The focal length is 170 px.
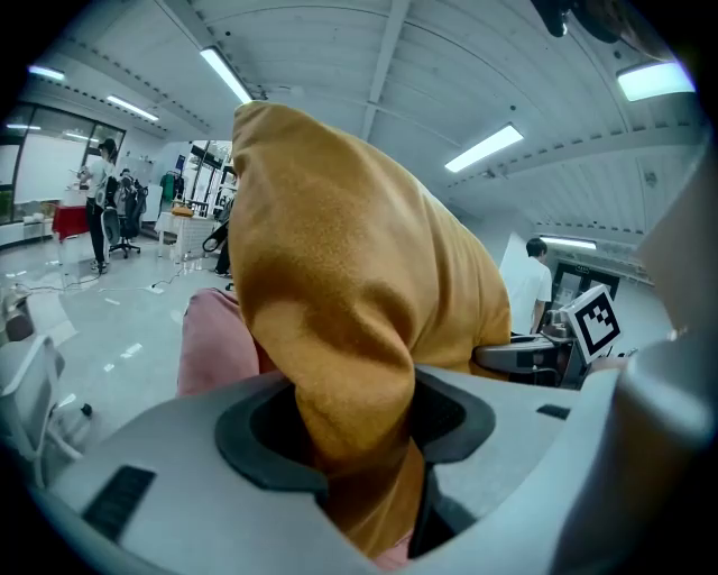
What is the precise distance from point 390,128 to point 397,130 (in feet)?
0.346

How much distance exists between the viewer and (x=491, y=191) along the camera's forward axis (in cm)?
239.8

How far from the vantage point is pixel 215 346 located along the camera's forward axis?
0.196 meters

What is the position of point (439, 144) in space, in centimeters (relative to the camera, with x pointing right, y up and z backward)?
(121.0, 205.9, -192.6)

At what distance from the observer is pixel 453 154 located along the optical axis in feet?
6.593

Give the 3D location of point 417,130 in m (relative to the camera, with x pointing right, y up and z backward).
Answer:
(0.857, 2.160, -1.822)

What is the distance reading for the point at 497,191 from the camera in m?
2.307

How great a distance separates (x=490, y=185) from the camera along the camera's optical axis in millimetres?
2272

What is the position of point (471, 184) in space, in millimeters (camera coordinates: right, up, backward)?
(2140, 1852, -2534)

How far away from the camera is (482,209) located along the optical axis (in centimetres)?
321.4

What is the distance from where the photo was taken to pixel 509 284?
2894 millimetres

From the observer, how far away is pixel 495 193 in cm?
240.3

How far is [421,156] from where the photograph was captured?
7.915ft
